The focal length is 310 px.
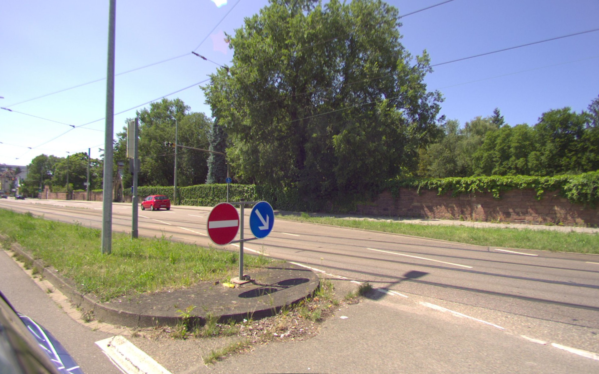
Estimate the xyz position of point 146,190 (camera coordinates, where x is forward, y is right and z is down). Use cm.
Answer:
(4484, -2138, 70)

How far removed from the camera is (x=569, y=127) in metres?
50.1

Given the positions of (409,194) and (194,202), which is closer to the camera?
(409,194)

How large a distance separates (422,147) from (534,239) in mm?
14334

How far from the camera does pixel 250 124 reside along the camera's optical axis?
71.6ft

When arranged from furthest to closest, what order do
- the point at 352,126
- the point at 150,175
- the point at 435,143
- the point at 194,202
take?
the point at 150,175 → the point at 194,202 → the point at 435,143 → the point at 352,126

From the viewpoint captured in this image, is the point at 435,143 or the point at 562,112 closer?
the point at 435,143

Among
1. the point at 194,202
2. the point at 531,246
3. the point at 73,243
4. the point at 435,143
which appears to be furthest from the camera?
the point at 194,202

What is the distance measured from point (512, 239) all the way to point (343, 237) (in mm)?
5508

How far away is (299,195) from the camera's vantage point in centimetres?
2462

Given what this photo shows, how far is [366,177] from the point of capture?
20.8 m

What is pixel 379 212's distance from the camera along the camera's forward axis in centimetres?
2132

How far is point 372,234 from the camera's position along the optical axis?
1268cm

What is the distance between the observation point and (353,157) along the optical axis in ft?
66.9

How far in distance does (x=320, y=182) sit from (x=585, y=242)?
14.2m

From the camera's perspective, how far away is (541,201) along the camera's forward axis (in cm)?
1559

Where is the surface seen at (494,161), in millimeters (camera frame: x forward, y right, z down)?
(54875, 35194, -4233)

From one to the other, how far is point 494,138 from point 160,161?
5678cm

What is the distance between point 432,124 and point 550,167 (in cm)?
4290

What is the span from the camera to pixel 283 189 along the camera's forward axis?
977 inches

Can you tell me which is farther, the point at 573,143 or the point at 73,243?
the point at 573,143

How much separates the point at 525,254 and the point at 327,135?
15.5m

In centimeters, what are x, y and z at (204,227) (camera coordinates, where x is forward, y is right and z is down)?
(1552, -452, 203)
